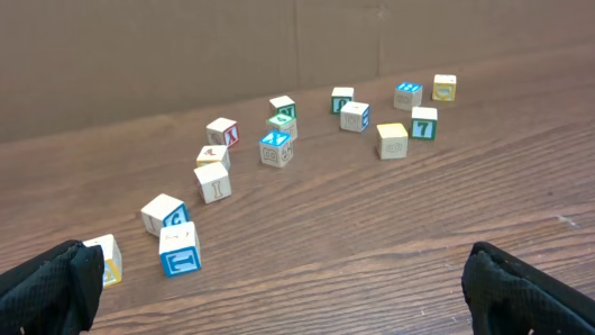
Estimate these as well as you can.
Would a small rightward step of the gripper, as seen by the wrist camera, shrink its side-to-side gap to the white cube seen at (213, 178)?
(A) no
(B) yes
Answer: (A) no
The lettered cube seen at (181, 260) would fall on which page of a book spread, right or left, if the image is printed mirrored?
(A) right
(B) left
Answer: (A) right
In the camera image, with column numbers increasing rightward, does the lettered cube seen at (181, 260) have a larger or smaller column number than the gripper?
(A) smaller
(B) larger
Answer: (A) smaller
